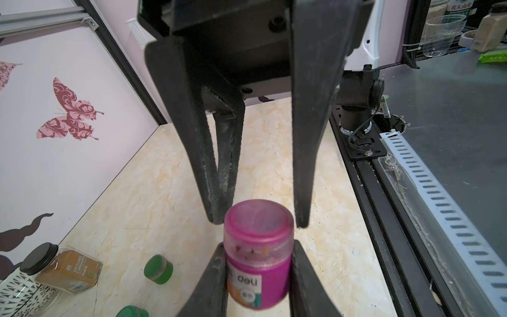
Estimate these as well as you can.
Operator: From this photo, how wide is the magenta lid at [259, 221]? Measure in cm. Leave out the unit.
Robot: 3.0
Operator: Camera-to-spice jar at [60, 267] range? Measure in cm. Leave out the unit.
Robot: 29.7
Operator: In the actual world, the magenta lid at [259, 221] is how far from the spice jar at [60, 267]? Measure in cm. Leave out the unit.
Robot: 42.2
